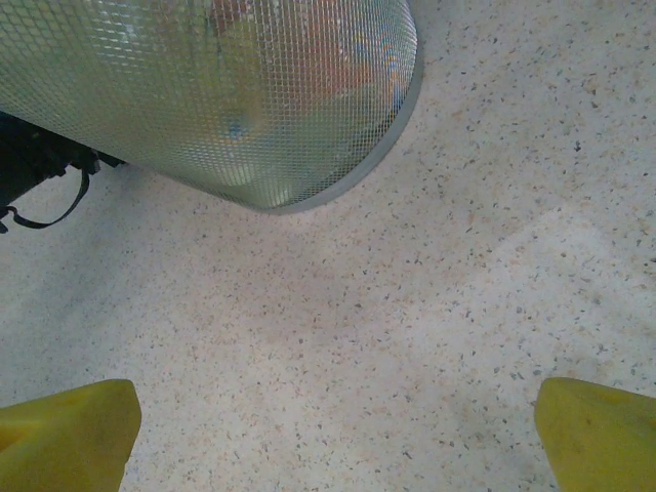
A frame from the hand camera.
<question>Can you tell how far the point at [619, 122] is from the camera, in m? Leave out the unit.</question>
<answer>0.219</answer>
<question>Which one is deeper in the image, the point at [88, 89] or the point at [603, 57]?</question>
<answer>point at [603, 57]</answer>
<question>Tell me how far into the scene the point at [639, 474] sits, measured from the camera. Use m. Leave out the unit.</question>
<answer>0.064</answer>
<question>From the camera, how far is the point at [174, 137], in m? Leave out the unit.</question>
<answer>0.205</answer>
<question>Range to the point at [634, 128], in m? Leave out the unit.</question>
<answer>0.215</answer>
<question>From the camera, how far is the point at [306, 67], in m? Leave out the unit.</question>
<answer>0.201</answer>
